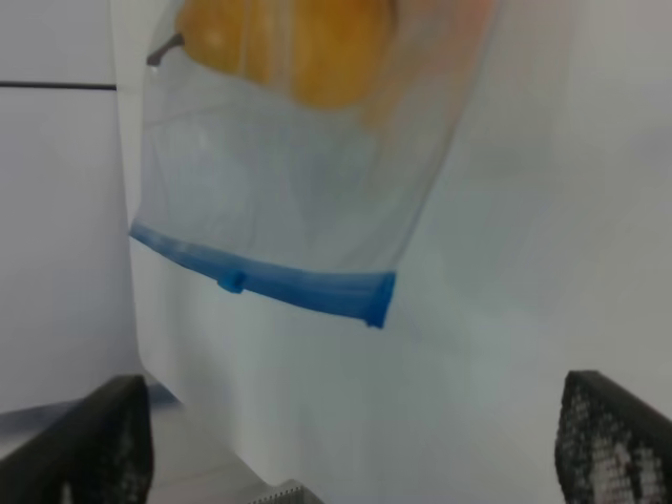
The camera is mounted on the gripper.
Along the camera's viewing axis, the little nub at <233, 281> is 19 centimeters out.
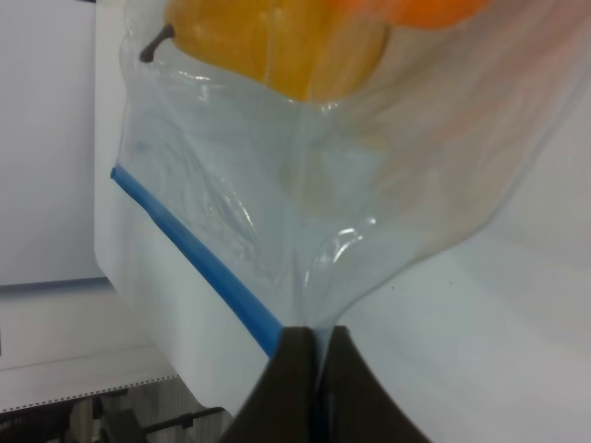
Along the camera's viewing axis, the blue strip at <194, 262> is 46 centimeters out.
